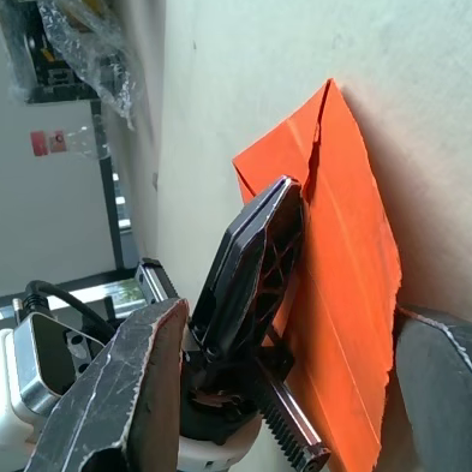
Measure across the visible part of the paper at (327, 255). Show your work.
True size ≈ 10.6 cm
Opposite edges: (292, 115), (377, 456)
Apparent size = √((377 - 292)² + (456 - 115)²) = 351 px
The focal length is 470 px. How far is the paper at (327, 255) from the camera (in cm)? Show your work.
Distance from the camera = focal length · true size / apparent size = 470 · 10.6 / 351 = 14.2 cm
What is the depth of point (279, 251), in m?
0.16
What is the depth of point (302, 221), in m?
0.16
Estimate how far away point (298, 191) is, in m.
0.15
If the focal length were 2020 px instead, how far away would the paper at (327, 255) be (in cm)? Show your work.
Distance from the camera = focal length · true size / apparent size = 2020 · 10.6 / 351 = 61.0 cm
